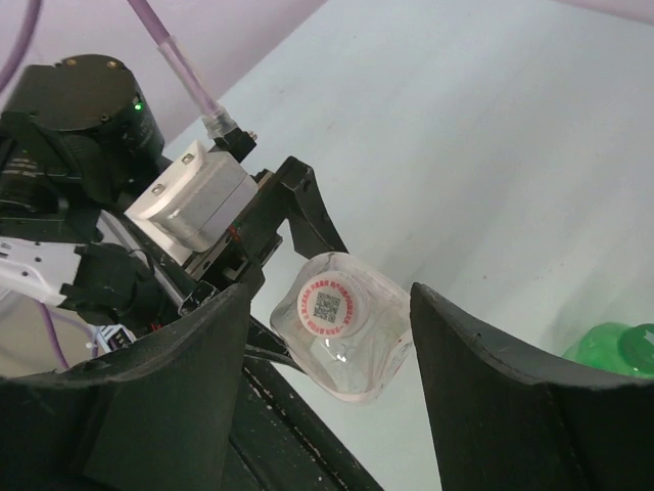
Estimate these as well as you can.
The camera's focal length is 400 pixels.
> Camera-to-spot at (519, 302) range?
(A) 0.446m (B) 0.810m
A
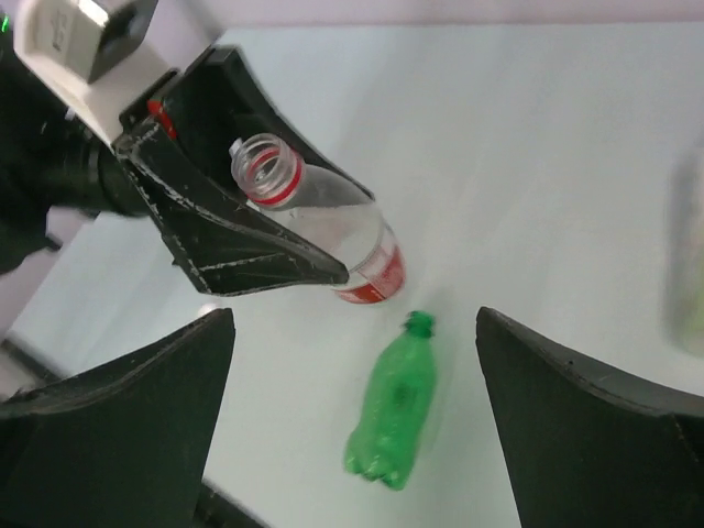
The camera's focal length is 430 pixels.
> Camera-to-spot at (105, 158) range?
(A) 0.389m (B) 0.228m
B
